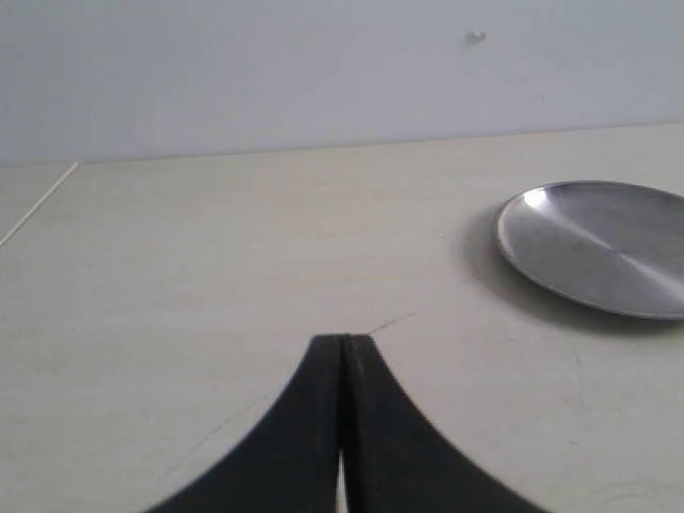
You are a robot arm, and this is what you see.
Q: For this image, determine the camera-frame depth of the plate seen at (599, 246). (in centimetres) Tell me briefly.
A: 45.8 cm from the camera.
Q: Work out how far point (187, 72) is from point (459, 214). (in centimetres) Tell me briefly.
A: 36.6 cm
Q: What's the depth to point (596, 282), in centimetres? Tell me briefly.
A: It's 41.8 cm away.
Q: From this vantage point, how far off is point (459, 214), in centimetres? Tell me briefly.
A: I'd estimate 52.4 cm.
